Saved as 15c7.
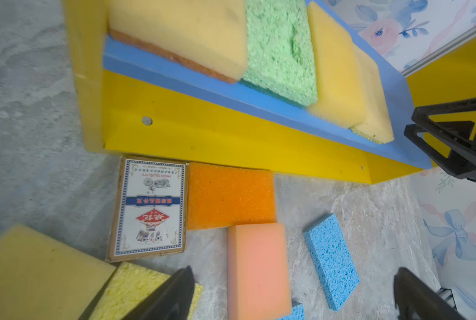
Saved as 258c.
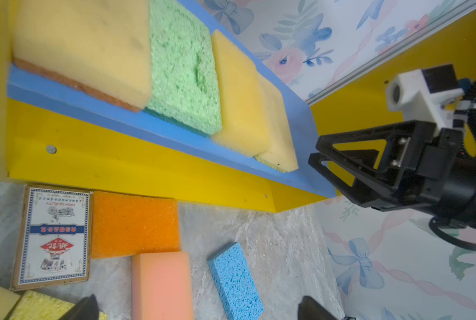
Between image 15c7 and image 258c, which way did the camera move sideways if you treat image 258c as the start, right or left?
left
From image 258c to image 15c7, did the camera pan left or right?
left
